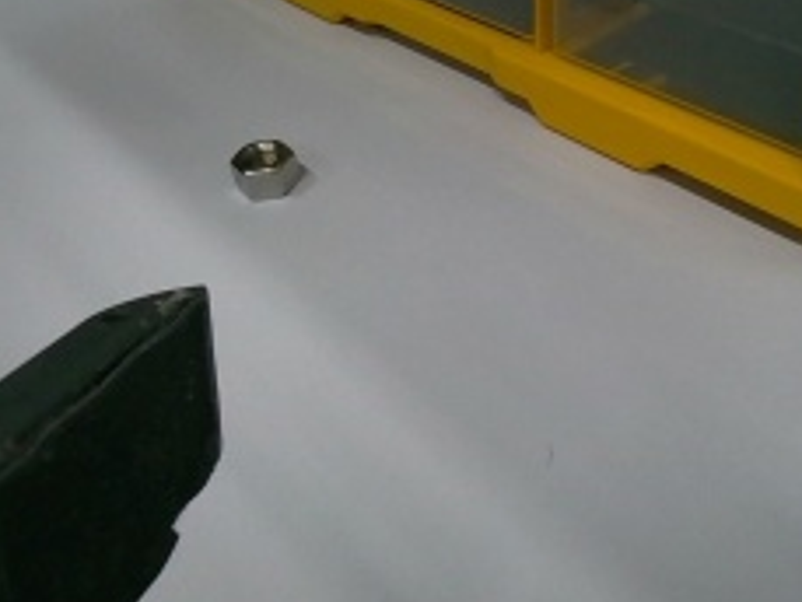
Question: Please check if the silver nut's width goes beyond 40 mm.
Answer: Nope

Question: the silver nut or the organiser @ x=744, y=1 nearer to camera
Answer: organiser

